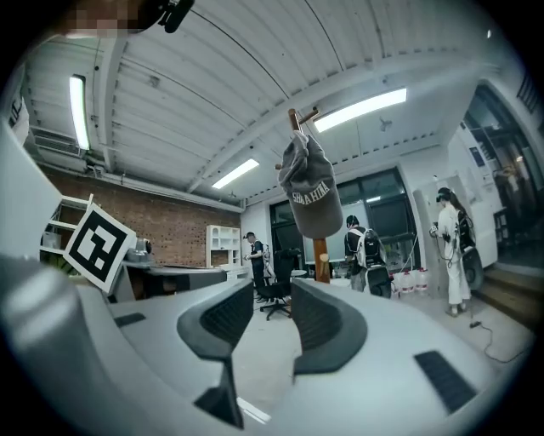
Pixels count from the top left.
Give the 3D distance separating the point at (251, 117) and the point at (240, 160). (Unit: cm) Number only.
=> 90
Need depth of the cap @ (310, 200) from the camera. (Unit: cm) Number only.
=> 24
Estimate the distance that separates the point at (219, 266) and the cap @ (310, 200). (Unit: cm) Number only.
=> 325
